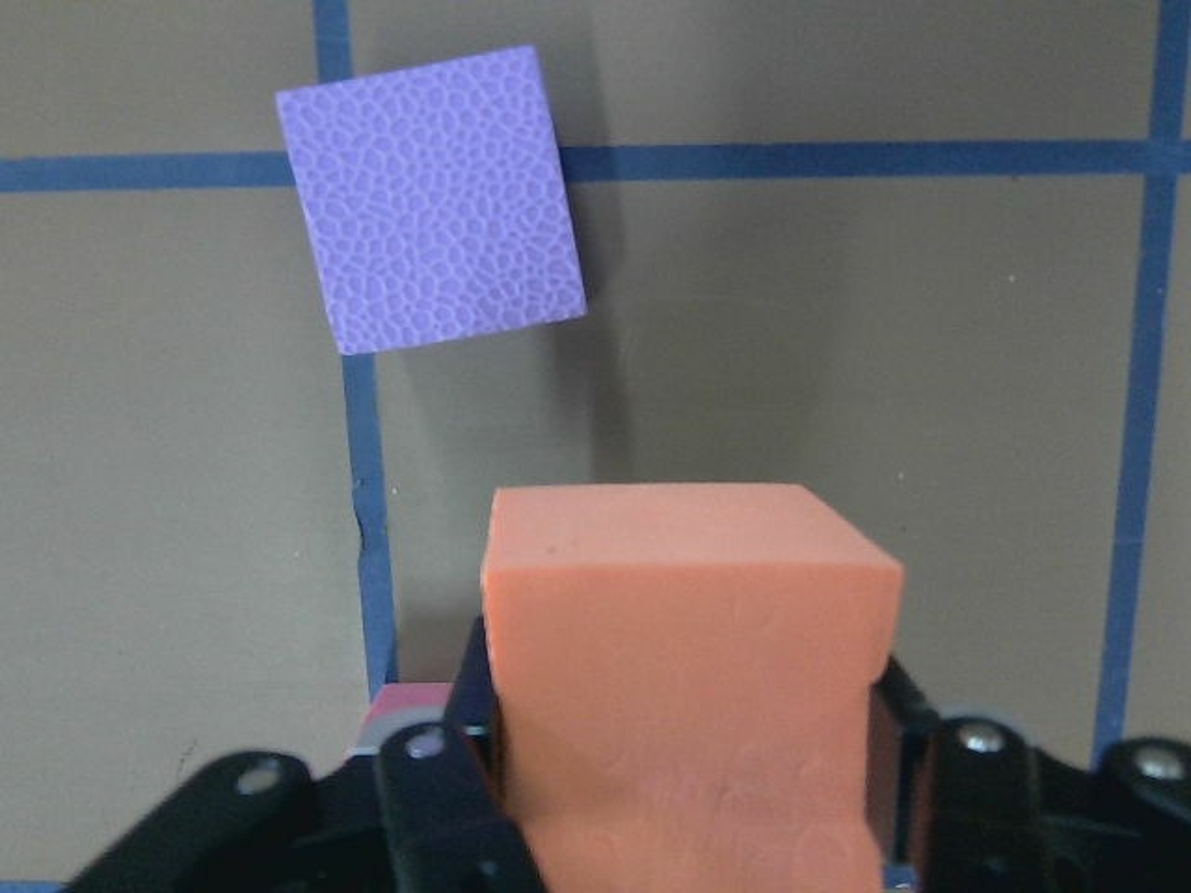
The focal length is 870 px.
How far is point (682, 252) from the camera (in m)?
0.256
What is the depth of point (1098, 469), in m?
0.270
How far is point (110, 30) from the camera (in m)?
0.243
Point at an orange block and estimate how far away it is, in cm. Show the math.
Pixel: (693, 633)
Endpoints: (495, 688), (868, 688)
Size in pixels = 868 − 495 = 373 px
Real size ≈ 5.4 cm
Distance = focal length × real size / size in pixels = 870 × 5.4 / 373 = 12.6 cm
